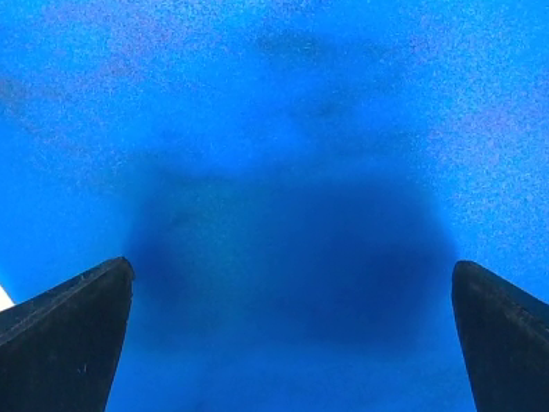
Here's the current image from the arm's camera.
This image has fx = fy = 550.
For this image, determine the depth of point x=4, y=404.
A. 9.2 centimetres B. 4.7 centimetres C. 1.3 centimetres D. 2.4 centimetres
A
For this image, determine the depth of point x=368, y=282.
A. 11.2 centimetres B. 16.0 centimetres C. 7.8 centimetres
B
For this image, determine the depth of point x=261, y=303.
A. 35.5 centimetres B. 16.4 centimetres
B
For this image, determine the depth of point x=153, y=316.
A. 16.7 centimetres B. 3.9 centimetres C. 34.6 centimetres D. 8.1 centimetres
A
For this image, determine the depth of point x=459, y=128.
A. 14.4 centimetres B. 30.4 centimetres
A
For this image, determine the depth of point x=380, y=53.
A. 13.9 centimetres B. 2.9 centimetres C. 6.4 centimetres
A
